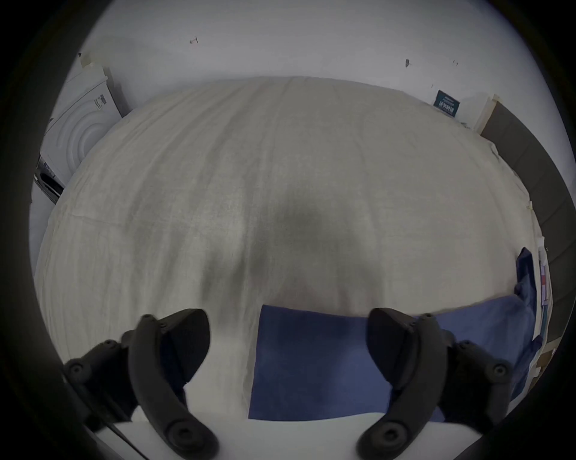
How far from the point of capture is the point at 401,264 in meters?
0.131

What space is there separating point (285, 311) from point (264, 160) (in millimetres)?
164

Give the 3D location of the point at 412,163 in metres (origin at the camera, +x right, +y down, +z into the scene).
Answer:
(0.190, -0.103, 0.202)

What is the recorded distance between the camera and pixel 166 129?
0.267 metres

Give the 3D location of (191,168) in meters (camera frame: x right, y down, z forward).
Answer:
(-0.126, -0.081, 0.190)

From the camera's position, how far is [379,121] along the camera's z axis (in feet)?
0.869

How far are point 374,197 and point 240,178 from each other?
0.148 metres

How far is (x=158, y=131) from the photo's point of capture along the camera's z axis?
0.270m

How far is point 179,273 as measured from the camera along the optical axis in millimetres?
128

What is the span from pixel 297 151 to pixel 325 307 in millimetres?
180

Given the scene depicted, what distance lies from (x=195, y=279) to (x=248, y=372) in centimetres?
8.6

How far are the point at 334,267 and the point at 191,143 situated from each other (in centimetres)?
27.1

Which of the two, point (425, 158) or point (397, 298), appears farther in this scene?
point (425, 158)

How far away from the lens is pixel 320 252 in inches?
5.42

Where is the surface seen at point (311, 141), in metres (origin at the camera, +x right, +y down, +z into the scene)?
(0.032, -0.123, 0.213)

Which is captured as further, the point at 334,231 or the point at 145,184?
the point at 145,184

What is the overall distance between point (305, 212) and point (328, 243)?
0.037m

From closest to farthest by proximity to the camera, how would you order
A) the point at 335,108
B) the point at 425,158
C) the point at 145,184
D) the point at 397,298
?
the point at 397,298, the point at 145,184, the point at 425,158, the point at 335,108

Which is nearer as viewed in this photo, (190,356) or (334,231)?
(190,356)

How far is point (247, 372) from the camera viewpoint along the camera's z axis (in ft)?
0.307

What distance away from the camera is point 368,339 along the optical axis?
0.087 metres

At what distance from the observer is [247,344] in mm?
104

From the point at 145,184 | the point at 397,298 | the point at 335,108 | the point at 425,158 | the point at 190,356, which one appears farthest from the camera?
the point at 335,108
